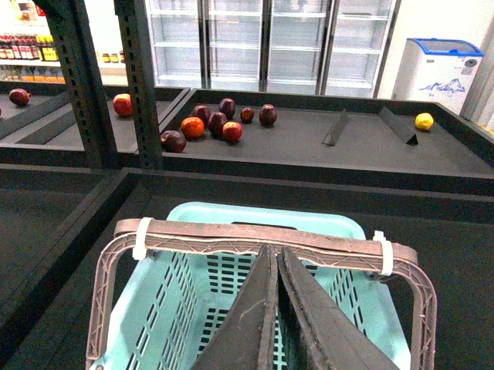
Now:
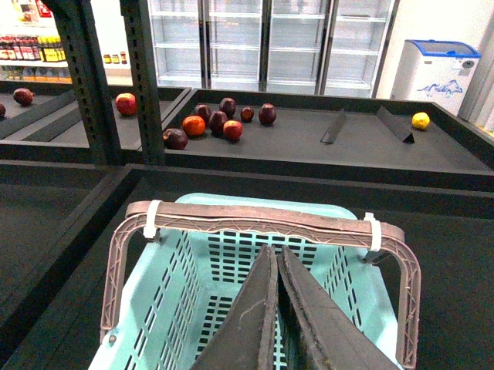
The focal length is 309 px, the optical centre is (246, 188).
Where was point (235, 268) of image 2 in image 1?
[234, 280]
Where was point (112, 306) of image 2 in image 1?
[99, 333]
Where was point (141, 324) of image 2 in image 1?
[132, 348]
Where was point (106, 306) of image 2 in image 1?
[92, 333]
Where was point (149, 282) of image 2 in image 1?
[141, 302]
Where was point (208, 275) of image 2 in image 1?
[206, 286]
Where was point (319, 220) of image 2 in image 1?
[324, 241]
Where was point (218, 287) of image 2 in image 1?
[217, 298]
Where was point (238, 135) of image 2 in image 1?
[238, 136]
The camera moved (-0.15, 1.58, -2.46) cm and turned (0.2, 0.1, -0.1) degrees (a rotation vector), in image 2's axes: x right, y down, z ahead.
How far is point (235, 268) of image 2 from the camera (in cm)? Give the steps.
Match in image 1: (234, 280)
Lens distortion: small
With the camera's turn undone = (234, 280) rotated by (-0.2, -0.1, 0.1) degrees = (233, 281)
Shift in y = 281 - 268 = 13 px
Pixels from centre = 281 - 188 = 93 px
Depth = (focal length * move down - pixels from centre * move ahead) / shift = (309 * 1.58 - 93 * (-2.46)) / 13 = (488.22 - (-228.78)) / 13 = 717 / 13 = 55.2 cm
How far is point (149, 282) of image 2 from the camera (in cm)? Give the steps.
Match in image 1: (141, 302)
Lens distortion: small
With the camera's turn undone = (141, 302) rotated by (-0.2, -0.1, 0.1) degrees = (140, 303)
Shift in y = 303 - 282 = 21 px
Pixels from centre = 303 - 188 = 115 px
Depth = (focal length * move down - pixels from centre * move ahead) / shift = (309 * 1.58 - 115 * (-2.46)) / 21 = (488.22 - (-282.9)) / 21 = 771.12 / 21 = 36.7 cm
